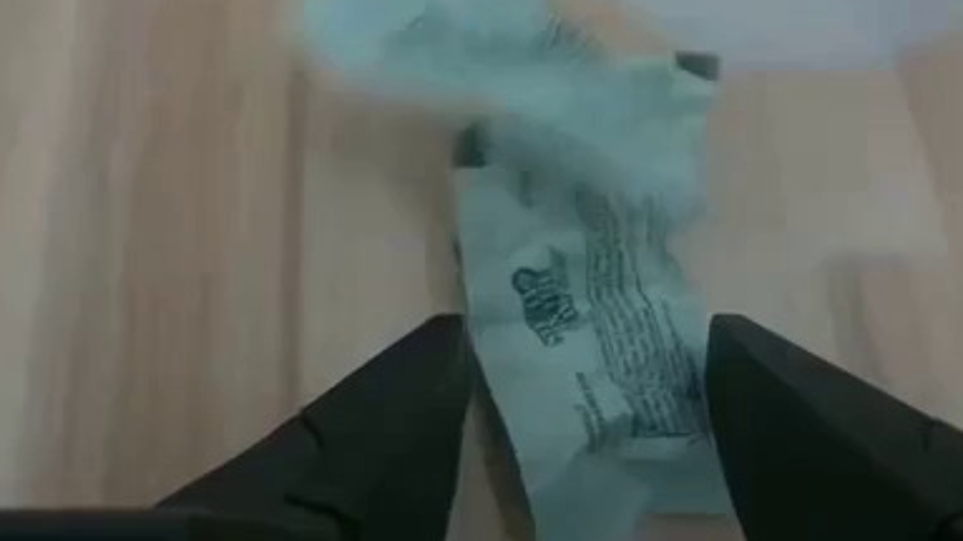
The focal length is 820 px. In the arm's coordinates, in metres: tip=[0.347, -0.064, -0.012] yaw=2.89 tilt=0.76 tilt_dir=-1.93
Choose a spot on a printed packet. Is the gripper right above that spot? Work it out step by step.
Printed packet: at (599, 366)
Where the gripper would land: (583, 348)
Offset right in the picture: about 0.002 m
Offset up in the picture: about -0.003 m
Picture right, in the arm's axes = (cos(yaw), sin(yaw)) = (cos(2.89), sin(2.89)) = (-0.969, 0.249)
Picture up, in the arm's axes = (-sin(yaw), cos(yaw)) = (-0.249, -0.969)
Move = offset right * picture right + offset up * picture up = 0.002 * (-0.969, 0.249) + (-0.003) * (-0.249, -0.969) = (-0.001, 0.003) m
Goal = tip + move = (0.347, -0.064) + (-0.001, 0.003) = (0.346, -0.061) m
Length of the move = sqrt((-0.001)^2 + 0.003^2) = 0.003 m
Lined up (within 0.02 m)? 0.003 < 0.02, so yes
